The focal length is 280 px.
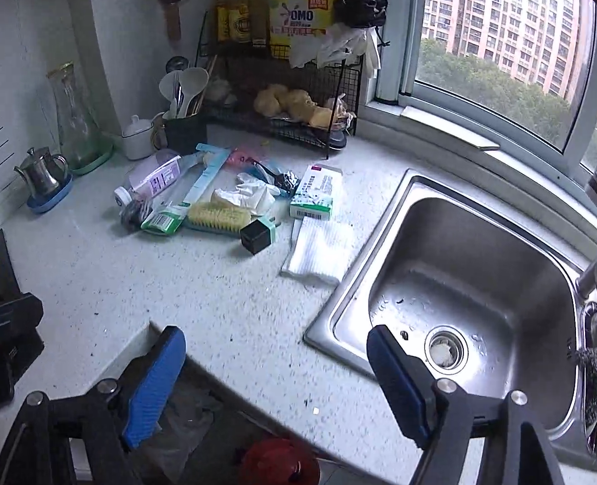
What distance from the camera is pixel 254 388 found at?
0.230 m

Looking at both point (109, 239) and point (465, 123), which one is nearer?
point (109, 239)

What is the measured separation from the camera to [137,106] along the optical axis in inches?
19.58

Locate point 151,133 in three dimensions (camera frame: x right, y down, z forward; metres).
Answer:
(-0.292, -0.224, 0.474)

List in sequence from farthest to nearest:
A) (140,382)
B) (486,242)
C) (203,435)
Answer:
(203,435) → (486,242) → (140,382)

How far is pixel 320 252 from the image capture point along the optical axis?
1.093ft

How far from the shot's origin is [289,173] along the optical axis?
0.419 metres

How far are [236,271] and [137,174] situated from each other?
0.821ft

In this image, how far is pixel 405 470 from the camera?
17.5cm

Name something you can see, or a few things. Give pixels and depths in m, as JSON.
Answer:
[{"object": "white-and-green carton", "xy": [313, 194], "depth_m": 0.385}, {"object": "steel sink", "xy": [480, 272], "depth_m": 0.490}, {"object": "small black box", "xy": [257, 234], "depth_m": 0.325}, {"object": "folded white cloth", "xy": [318, 254], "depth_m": 0.332}]

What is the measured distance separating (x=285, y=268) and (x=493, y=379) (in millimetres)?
477

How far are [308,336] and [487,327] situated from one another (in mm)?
461

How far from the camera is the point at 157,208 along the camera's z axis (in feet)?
1.219

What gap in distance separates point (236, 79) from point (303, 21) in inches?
10.07

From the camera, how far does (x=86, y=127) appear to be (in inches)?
16.83

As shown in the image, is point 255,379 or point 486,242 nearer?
point 255,379

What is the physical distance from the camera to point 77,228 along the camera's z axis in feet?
1.181

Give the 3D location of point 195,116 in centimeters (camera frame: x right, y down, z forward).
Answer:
(-19.1, -24.2, 46.5)
